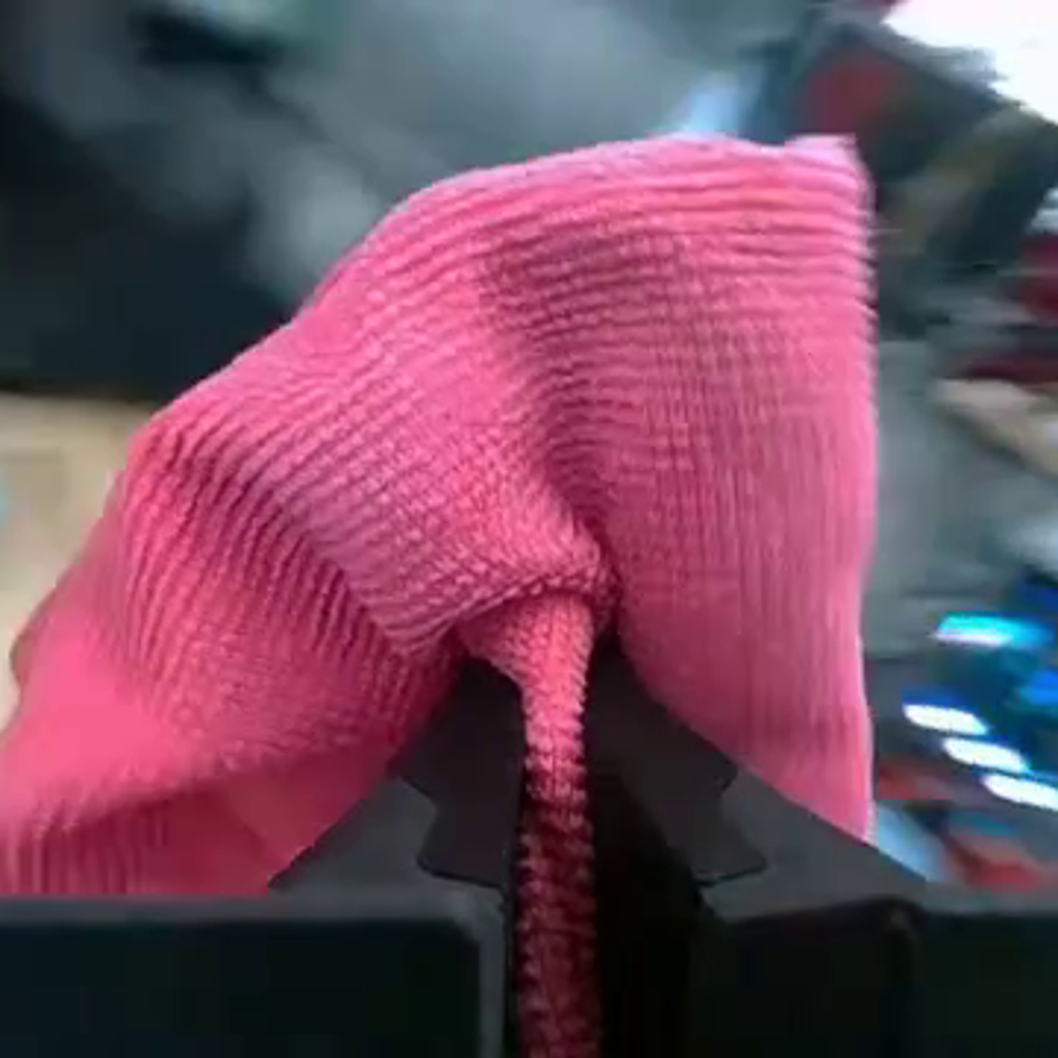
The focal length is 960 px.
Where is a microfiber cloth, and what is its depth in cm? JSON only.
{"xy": [524, 459], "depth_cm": 9.2}
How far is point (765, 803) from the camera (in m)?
0.07
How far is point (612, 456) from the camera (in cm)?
9.1
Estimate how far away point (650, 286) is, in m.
0.09
